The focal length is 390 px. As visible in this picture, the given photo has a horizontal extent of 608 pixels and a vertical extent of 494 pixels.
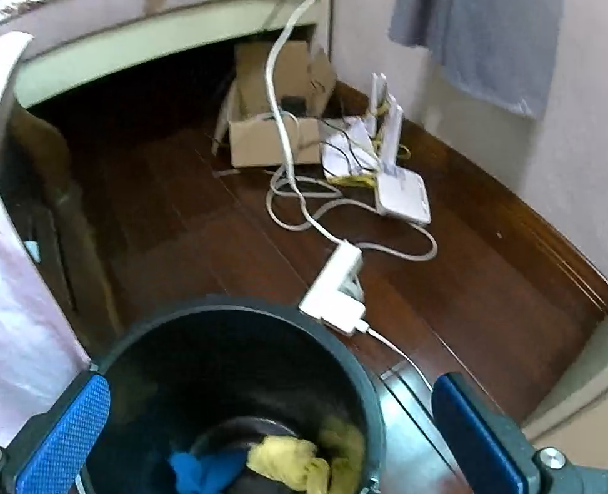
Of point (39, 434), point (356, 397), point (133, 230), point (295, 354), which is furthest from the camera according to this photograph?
point (133, 230)

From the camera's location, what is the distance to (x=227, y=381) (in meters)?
0.410

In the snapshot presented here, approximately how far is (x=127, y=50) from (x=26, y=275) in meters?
0.656

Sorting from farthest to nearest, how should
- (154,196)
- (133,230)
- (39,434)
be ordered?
1. (154,196)
2. (133,230)
3. (39,434)

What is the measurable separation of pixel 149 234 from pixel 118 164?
0.977ft

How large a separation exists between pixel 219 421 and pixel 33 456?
43.6 cm

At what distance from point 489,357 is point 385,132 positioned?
492 mm

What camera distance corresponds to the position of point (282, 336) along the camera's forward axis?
0.332 metres

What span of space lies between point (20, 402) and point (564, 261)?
87.3 cm

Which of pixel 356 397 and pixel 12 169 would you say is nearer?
pixel 356 397

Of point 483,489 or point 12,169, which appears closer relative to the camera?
point 483,489

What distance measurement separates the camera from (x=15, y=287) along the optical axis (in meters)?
0.212

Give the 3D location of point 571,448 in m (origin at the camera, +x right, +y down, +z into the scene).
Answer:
(0.311, 0.220, 0.313)

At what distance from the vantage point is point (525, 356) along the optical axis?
55.1 centimetres

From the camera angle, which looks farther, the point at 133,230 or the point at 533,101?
the point at 133,230

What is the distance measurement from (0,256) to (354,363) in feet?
0.878

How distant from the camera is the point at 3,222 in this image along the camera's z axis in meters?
0.181

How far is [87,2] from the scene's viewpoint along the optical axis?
54.1 cm

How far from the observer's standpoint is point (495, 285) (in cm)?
65.1

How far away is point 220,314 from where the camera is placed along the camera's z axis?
0.326 meters

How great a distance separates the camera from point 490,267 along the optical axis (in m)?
0.679

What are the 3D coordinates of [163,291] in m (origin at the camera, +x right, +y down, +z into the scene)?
(-0.240, 0.076, 0.623)

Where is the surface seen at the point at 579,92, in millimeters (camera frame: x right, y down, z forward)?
(470, -261, 486)
